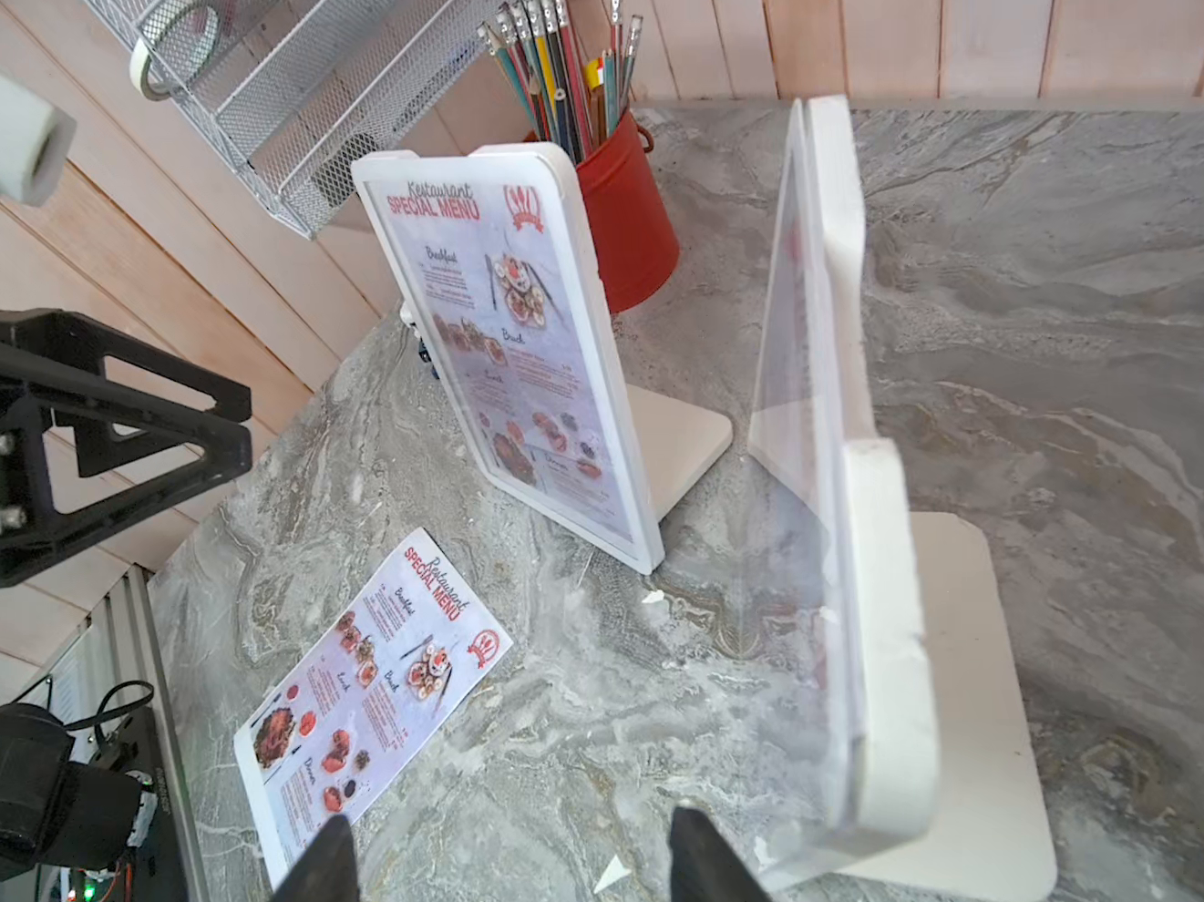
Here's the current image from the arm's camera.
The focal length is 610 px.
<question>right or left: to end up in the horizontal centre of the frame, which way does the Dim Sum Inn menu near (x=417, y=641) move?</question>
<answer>Right.</answer>
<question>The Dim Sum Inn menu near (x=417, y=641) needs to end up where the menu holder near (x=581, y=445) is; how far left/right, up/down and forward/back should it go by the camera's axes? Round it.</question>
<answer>Right: 10 cm, up: 12 cm, back: 11 cm.</answer>
